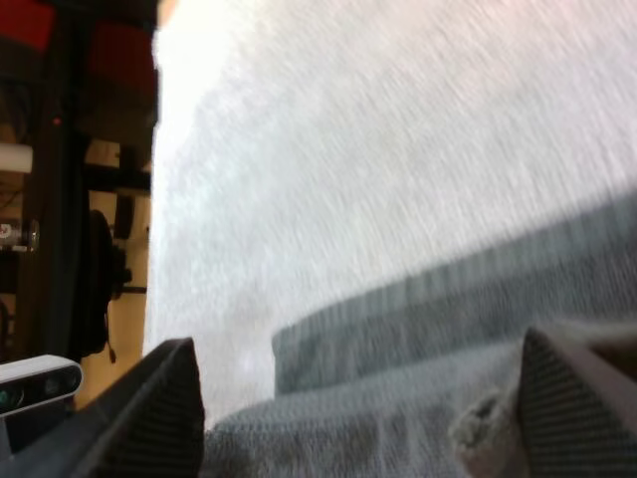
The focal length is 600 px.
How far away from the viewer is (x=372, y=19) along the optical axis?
1.036 ft

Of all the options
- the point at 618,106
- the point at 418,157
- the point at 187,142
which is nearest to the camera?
the point at 618,106

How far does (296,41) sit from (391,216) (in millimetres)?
164

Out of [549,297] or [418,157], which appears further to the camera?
[418,157]

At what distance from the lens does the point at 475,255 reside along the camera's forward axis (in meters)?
0.24

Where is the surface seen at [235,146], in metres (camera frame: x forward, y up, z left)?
(0.466, 0.078, 0.069)

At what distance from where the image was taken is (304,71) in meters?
0.38

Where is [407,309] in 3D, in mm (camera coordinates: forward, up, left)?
(270, -27, -36)

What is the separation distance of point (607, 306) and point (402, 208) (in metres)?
0.11

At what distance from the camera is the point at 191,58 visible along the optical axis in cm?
57.7

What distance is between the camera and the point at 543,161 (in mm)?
215

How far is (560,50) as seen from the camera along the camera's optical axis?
0.21 m

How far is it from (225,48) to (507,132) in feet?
1.09

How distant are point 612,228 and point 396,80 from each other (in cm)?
14.0

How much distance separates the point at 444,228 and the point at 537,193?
0.05 metres

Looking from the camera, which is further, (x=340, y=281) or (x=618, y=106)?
(x=340, y=281)

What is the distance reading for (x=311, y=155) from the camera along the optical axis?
0.36 meters

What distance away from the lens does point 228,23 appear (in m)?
0.50

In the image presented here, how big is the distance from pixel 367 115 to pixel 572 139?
0.420ft

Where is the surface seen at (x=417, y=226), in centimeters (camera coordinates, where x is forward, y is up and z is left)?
(27.2, 1.0, -4.1)

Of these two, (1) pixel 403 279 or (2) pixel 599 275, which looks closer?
(2) pixel 599 275

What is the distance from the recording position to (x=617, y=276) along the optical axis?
18.6cm

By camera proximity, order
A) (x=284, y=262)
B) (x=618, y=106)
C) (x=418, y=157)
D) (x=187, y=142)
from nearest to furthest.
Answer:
(x=618, y=106)
(x=418, y=157)
(x=284, y=262)
(x=187, y=142)
